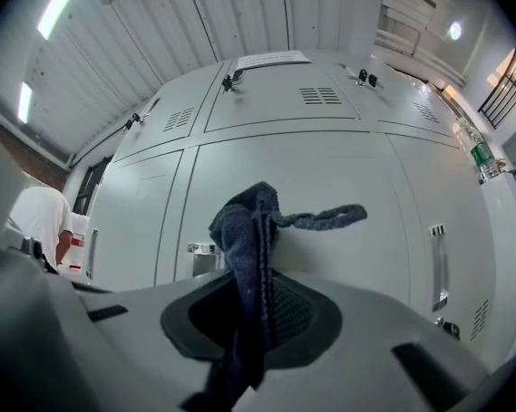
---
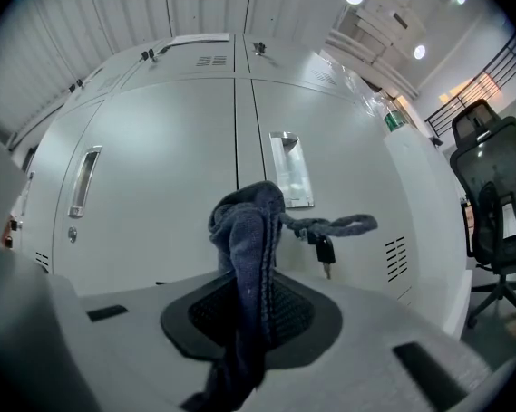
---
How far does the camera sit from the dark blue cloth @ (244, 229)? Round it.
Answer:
4 inches.
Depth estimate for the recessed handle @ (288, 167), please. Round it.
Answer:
6 inches.
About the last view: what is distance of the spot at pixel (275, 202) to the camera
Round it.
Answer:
4 inches.
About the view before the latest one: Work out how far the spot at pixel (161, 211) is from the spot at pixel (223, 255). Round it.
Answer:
4 inches.
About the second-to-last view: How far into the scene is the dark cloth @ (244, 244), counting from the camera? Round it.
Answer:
3 inches.
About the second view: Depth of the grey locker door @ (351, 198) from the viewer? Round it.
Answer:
7 inches.
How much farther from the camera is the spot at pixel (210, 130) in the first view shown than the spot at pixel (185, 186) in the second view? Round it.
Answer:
3 inches.
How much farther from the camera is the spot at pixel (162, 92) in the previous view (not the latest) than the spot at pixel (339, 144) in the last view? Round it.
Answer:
6 inches.
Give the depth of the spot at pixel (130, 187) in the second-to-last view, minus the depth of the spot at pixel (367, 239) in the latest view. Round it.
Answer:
2 inches.
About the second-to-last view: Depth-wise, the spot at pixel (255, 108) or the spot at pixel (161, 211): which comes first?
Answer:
The spot at pixel (161, 211).
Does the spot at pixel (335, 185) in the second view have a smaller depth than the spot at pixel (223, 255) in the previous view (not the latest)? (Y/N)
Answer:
N.
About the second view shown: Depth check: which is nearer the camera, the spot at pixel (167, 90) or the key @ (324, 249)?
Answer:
The key @ (324, 249).
